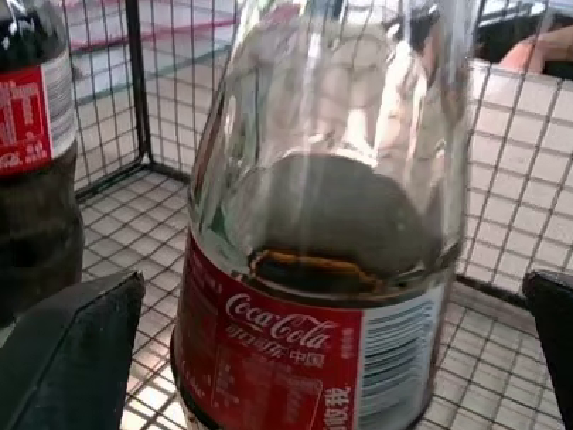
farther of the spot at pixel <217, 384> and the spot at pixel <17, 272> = spot at pixel <17, 272>
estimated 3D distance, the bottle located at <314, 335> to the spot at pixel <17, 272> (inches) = 5.8
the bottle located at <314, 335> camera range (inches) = 3.4
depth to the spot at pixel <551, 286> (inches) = 3.6
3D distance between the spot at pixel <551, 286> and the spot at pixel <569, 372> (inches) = 0.6
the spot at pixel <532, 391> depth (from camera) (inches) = 8.1
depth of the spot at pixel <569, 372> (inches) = 3.3
